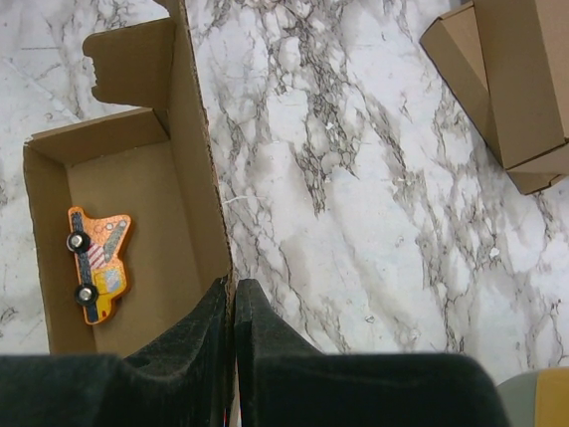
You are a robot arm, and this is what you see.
Operator: If the image were rotated a full 360 degrees, which side would the orange toy car be on, right or left?
Robot: Left
Operator: Would a small rightward step of the gripper, as seen by the wrist camera, shrink its side-to-side gap to the orange toy car?
Robot: No
